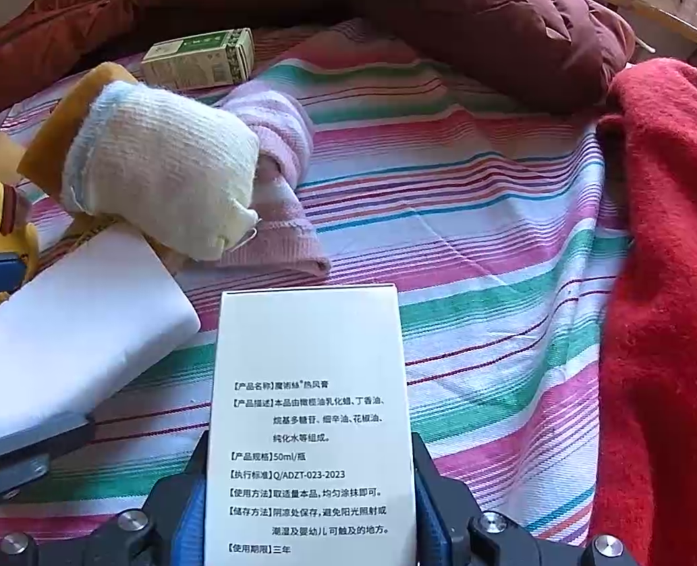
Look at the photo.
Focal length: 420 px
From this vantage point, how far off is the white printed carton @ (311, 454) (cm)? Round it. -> The white printed carton @ (311, 454) appears at a camera distance of 9 cm.
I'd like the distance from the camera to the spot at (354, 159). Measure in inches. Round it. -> The range from the camera to the spot at (354, 159) is 8 in.
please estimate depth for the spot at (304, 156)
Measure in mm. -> Relative to the camera, the spot at (304, 156) sits at a depth of 191 mm.
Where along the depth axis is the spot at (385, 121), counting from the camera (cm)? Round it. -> The z-distance from the camera to the spot at (385, 121) is 23 cm.
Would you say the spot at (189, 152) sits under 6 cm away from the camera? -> no
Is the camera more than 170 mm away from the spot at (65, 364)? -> no
